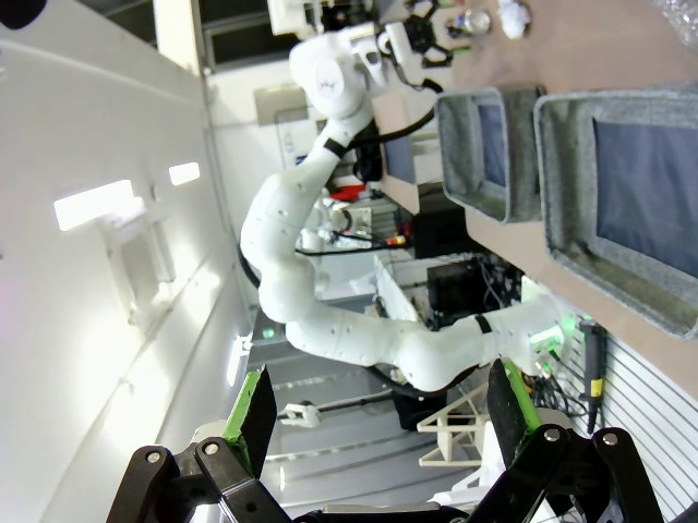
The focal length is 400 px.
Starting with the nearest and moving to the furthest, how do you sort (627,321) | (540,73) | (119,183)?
(627,321)
(540,73)
(119,183)

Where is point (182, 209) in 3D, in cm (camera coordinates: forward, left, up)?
(417.9, 183.2, 68.2)

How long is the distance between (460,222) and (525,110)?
1.512 meters

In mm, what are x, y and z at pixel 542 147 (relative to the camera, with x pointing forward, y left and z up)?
(459, -253, 159)

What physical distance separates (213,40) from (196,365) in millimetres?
5344

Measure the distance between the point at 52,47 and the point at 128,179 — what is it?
1339 mm

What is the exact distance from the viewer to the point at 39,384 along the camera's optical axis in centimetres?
144.5

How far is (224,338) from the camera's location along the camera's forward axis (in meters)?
4.808

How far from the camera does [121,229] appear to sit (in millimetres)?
2646

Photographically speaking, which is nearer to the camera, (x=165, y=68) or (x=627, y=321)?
(x=627, y=321)

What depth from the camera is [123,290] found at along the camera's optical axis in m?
2.536

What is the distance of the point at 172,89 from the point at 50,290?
3.347m

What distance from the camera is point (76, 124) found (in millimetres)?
2054

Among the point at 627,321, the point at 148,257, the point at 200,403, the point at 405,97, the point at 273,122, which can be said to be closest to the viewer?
the point at 627,321

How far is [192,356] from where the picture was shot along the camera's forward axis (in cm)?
364.2

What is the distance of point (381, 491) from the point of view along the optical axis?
3.174m

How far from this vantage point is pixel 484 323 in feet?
2.810

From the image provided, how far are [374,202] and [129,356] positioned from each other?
1.941 metres

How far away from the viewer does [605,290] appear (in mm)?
387

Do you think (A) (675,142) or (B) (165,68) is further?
(B) (165,68)

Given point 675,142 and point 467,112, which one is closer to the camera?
point 675,142

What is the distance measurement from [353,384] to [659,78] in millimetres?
4392

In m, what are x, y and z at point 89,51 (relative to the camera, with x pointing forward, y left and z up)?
(2.134, 1.847, 1.576)
